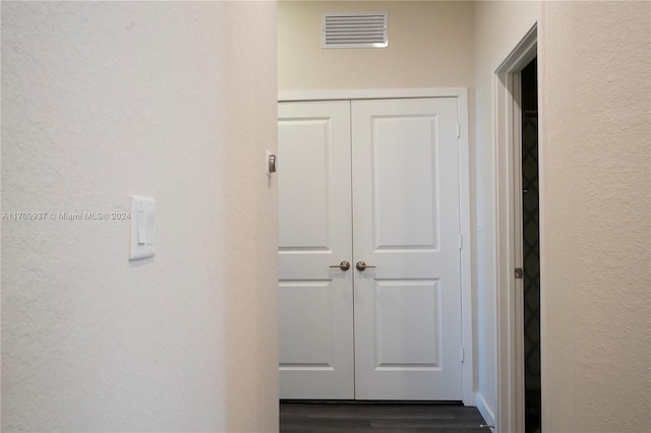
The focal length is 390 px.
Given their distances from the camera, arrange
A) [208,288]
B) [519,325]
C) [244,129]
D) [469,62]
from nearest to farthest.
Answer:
[208,288] → [244,129] → [519,325] → [469,62]

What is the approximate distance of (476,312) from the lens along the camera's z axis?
2531 mm

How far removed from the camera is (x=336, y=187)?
2629 mm

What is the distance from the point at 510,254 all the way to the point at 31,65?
2120mm

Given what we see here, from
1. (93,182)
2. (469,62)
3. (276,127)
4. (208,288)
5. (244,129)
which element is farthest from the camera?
(469,62)

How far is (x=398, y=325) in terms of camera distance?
2590 mm

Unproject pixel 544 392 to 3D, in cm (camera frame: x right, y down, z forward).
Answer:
(83, 67, 147)

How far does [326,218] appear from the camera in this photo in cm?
264

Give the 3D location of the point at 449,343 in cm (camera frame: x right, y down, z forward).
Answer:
(82, 84, 257)

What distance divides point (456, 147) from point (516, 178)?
23.4 inches

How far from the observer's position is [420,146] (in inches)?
102

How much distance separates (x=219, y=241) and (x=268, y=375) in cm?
76

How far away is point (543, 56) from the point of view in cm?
147

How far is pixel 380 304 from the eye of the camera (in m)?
2.60

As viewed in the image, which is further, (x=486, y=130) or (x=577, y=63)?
(x=486, y=130)

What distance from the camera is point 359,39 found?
2.62 metres

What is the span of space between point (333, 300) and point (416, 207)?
84 centimetres

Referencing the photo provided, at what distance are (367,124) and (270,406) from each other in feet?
5.99

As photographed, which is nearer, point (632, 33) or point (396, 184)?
point (632, 33)

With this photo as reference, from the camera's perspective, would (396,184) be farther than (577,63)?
Yes

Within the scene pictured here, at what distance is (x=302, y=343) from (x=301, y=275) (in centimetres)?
45

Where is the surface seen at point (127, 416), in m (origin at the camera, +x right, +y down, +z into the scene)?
(-0.30, 0.30, 0.59)

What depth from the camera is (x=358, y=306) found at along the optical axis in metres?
2.61
